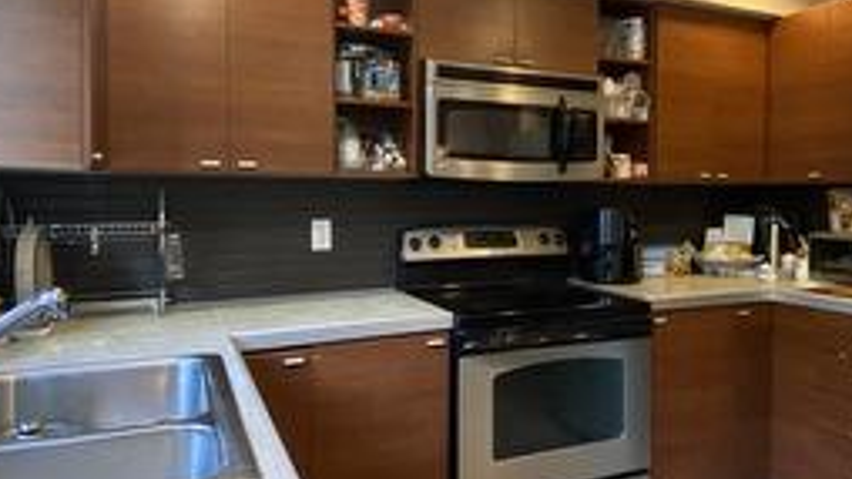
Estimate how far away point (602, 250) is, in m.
2.95
